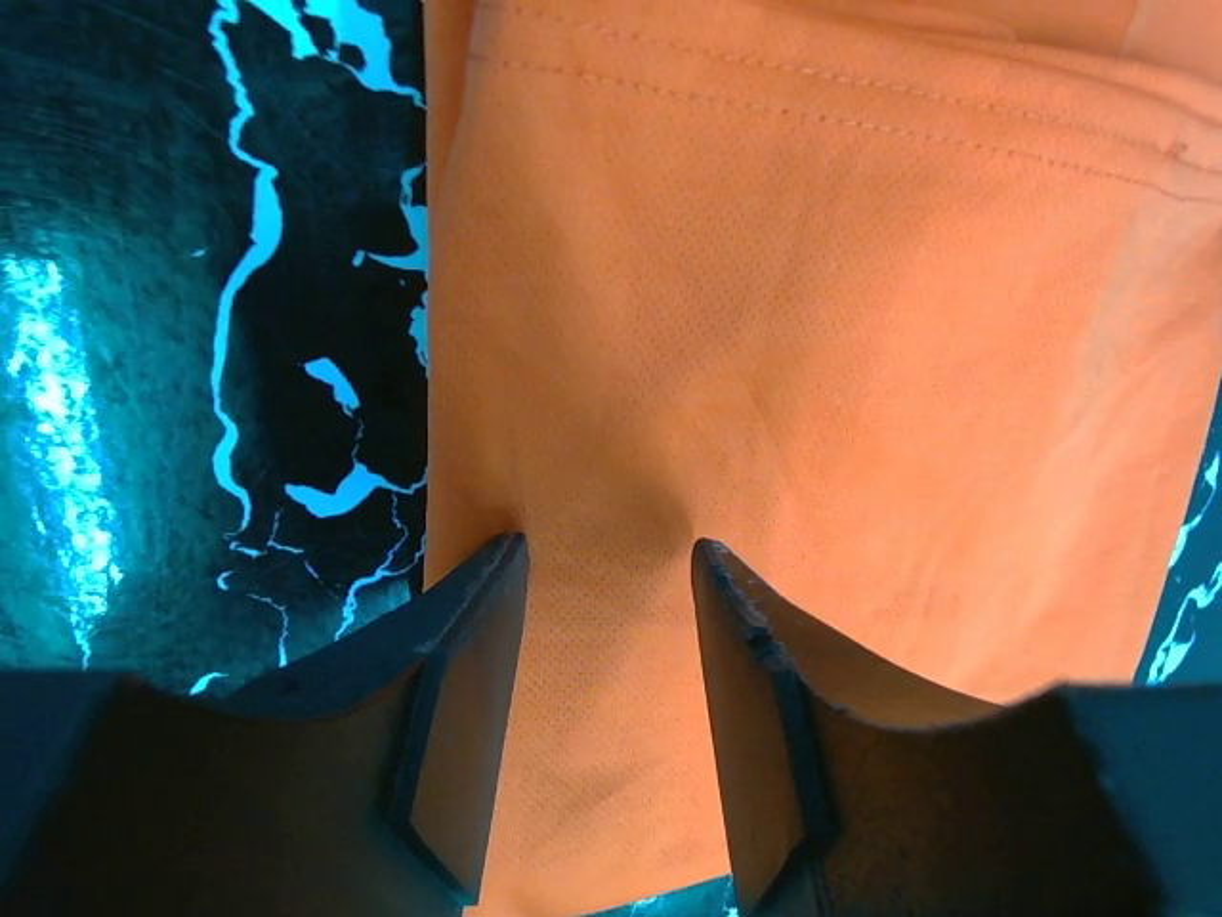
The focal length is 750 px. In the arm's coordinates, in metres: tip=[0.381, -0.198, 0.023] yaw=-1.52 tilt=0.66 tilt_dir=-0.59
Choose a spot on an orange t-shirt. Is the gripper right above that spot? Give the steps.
Orange t-shirt: at (833, 287)
Where the gripper would land: (597, 555)
Error right in the picture ≈ 0.050 m
Error up in the picture ≈ 0.052 m
Picture right, in the arm's axes = (cos(yaw), sin(yaw)) = (cos(-1.52), sin(-1.52)) = (0.051, -0.999)
Picture up, in the arm's axes = (-sin(yaw), cos(yaw)) = (0.999, 0.051)
Move = error right × picture right + error up × picture up = 0.050 × (0.051, -0.999) + 0.052 × (0.999, 0.051) = (0.054, -0.047) m
Target = tip + move = (0.381, -0.198) + (0.054, -0.047) = (0.435, -0.245) m
Distance to move = √(0.054² + (-0.047)²) = 0.072 m
Lined up (within 0.02 m)? 0.072 ≥ 0.02, so no
